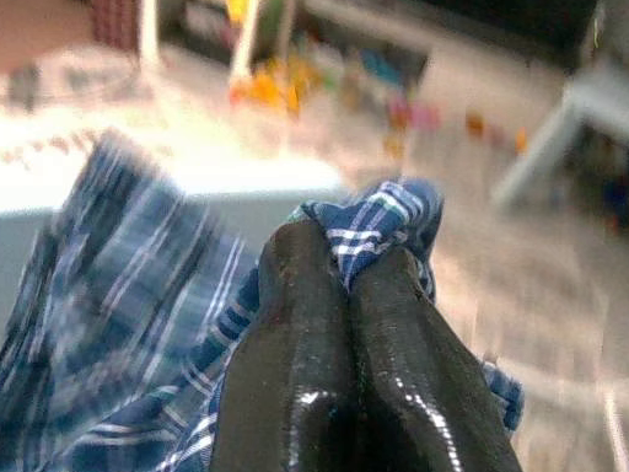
Prompt: depth check: point x=321, y=258 beyond point x=537, y=439?
Response: no

Prompt: At what distance from the camera does point x=431, y=221 appear? No need to be exact.
Response: Looks like 4 in.

Prompt: Work out how far point x=55, y=342 is from the camera's viewpoint. No need to be exact.
Response: Its depth is about 9 in.

